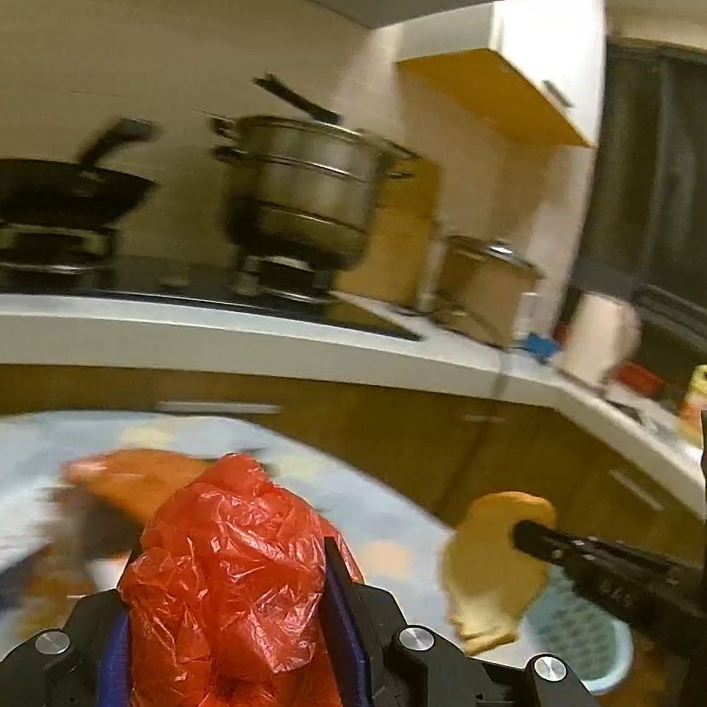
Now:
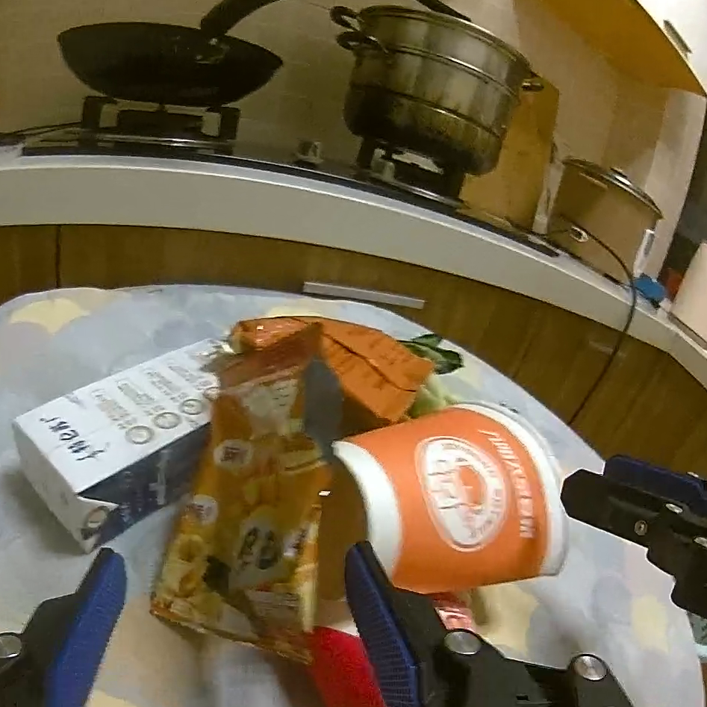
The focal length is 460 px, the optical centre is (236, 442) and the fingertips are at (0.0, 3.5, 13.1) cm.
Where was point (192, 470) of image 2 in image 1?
[30, 580]
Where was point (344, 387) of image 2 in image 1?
[135, 514]
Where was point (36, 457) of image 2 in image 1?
out of view
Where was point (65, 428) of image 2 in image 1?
out of view
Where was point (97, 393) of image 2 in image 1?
out of view
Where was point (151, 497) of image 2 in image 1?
[2, 599]
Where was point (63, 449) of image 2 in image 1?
out of view
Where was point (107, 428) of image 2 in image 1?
out of view
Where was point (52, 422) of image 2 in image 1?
out of view
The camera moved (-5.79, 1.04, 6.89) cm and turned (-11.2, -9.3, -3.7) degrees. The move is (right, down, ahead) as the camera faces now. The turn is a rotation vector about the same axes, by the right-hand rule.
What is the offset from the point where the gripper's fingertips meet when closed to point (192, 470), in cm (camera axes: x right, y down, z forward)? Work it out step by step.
Same point in image 1: (30, 580)
Lens distortion: too large to triangulate
Depth by eye ≈ 21.0 cm
Right of the camera = (x − centre x) × depth ÷ focal length = (192 − 236) × 21.0 ÷ 460 = -2.0 cm
Down from the camera = (y − centre y) × depth ÷ focal length = (470 − 442) × 21.0 ÷ 460 = 1.3 cm
From the fingertips = (right, down, depth) − fingertips = (-2.0, 1.3, 21.0) − (0.0, 3.5, 13.1) = (-2.0, -2.2, 7.9) cm
If I closed now, would that point be between the fingertips? no
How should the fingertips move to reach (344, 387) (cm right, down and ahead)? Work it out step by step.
Same point in image 1: (135, 514)
Lens distortion: small
Without the rotation = (135, 514) rotated by (11.2, 9.3, 3.7) degrees = (211, 419)
Parallax in x = 211 − 344 = -133 px
Pixels from centre = 211 − 236 = -25 px
Depth = (focal length × move right − pixels from centre × move ahead) ÷ parallax = (460 × (-5.79) − (-25) × 6.89) ÷ (-133) = (-2663.4 − (-172.25)) ÷ (-133) = -2491.15 ÷ (-133) = 18.7 cm
Right of the camera = (x − centre x) × depth ÷ focal length = (344 − 236) × 18.7 ÷ 460 = 4.4 cm
Down from the camera = (y − centre y) × depth ÷ focal length = (387 − 442) × 18.7 ÷ 460 = -2.2 cm
From the fingertips = (right, down, depth) − fingertips = (4.4, -2.2, 18.7) − (0.0, 3.5, 13.1) = (4.4, -5.7, 5.6) cm
If I closed now, would that point be between the fingertips? no
